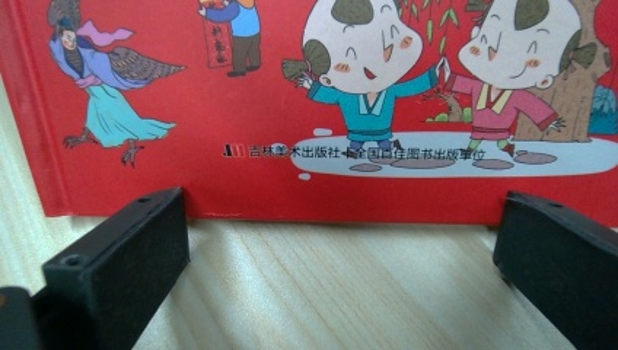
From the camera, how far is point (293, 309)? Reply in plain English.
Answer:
It's 8.7 cm away.
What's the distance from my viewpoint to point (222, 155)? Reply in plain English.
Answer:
I'd estimate 8.3 cm.
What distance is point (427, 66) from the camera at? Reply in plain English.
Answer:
Depth: 7.6 cm.
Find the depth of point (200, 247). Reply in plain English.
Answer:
Estimated at 8.5 cm.
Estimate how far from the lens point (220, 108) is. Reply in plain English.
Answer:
Close to 8.0 cm.
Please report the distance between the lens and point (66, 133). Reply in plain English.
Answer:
8.5 cm from the camera.
